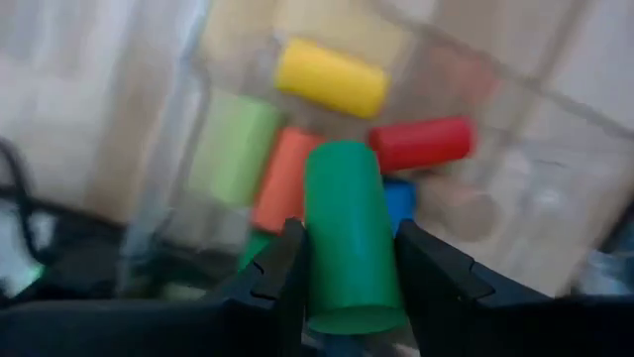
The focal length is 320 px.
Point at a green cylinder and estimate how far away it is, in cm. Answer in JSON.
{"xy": [345, 233], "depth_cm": 9.7}
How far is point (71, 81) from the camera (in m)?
0.181
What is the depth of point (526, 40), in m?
0.220
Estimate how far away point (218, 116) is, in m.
0.199
